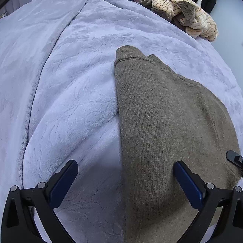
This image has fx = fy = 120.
Operator: Are the camera and the sweater @ (170,121) separated by more than 20 cm? Return a boolean.
Robot: False
Operator: Estimate how far from the lens the bare blanket @ (59,97) is. In cm, please.
Robot: Roughly 14.1 cm
Operator: Which is the more distant of the point at (138,45) and the point at (124,116)?
Robot: The point at (138,45)
Operator: The point at (169,138) is it farther from camera than the point at (117,120)? Return a boolean.
Robot: False
Operator: Give me the range from the camera to the point at (65,80). In cm, please.
Robot: Roughly 14.9 cm
Operator: How far off is the point at (169,138) from the bare blanket @ (59,97)? In cm, please.
Robot: Roughly 14.8 cm
